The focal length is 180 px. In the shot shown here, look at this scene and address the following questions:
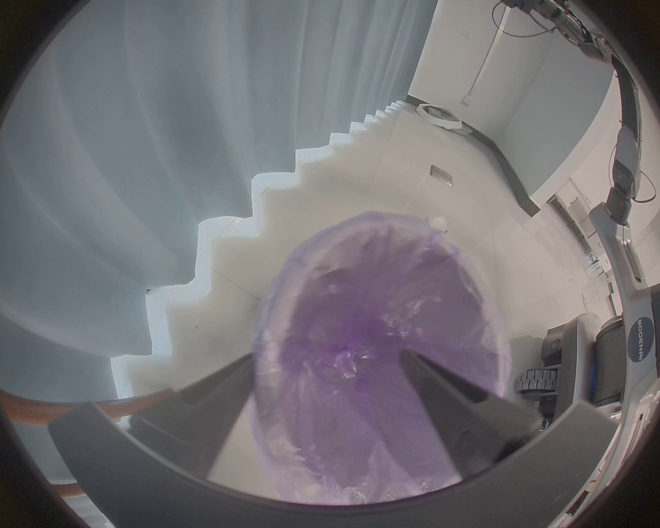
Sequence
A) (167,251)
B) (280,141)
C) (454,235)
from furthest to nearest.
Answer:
(454,235), (280,141), (167,251)

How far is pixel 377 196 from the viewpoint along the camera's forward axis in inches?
22.53

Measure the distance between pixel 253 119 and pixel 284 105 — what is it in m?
0.086

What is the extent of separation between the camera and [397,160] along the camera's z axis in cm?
70.5

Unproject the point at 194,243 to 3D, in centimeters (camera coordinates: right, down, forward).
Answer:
(-29.0, -4.6, 32.4)

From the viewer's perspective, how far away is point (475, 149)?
1109mm

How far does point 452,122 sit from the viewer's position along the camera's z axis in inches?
43.15

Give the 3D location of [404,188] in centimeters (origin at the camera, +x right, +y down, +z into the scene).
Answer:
(27.7, -28.4, 61.0)

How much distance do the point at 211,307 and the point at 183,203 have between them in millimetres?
224

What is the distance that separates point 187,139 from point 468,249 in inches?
31.18

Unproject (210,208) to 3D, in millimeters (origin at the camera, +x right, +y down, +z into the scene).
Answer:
(-280, -132, 358)

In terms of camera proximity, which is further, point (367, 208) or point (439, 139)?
point (439, 139)

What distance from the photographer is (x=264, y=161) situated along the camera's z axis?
0.456 m

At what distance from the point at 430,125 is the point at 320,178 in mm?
1366

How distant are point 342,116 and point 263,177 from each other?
1.424 feet

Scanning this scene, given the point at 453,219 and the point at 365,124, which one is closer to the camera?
the point at 453,219

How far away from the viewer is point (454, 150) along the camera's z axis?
3.078ft

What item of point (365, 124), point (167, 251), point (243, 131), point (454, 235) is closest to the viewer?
point (167, 251)

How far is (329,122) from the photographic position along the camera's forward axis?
556 mm

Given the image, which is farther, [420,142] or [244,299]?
[420,142]

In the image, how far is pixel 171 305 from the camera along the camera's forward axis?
0.323m

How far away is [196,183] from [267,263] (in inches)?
9.31

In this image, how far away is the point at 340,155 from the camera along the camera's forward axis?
0.664 meters
